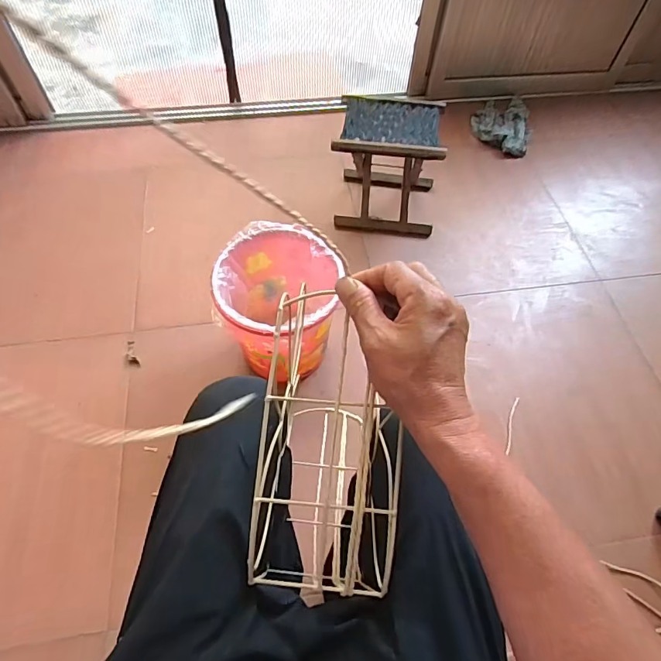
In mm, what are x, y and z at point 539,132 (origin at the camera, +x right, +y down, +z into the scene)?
(667, -633, 1447)

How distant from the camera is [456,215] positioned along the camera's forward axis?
1.311 metres

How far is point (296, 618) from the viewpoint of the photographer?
43.2cm

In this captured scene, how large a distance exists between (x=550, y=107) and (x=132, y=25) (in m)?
1.838

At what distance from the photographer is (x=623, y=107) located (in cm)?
156.6

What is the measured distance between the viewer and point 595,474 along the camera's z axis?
0.925 metres

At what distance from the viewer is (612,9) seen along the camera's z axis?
1332 mm

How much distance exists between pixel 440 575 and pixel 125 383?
80.6 centimetres

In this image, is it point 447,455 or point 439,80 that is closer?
point 447,455

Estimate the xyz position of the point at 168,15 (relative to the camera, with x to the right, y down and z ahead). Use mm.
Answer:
(-747, -1450, 2084)

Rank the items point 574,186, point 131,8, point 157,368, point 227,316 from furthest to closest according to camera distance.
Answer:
point 131,8
point 574,186
point 157,368
point 227,316

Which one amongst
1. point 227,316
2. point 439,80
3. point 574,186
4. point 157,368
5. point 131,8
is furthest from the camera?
point 131,8

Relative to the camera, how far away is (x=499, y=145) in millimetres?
1383

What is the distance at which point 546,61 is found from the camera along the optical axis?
57.31 inches

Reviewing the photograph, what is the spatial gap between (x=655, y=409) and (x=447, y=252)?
593 mm

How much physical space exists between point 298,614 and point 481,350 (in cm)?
79.1

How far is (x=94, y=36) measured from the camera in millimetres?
1980

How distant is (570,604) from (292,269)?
0.801m

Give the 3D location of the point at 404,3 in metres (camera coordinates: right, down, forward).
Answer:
(0.333, -1.473, 2.037)

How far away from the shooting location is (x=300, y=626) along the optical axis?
427 mm

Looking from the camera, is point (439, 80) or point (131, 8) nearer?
point (439, 80)

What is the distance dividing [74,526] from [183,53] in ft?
5.930

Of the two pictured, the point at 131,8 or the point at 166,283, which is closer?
the point at 166,283
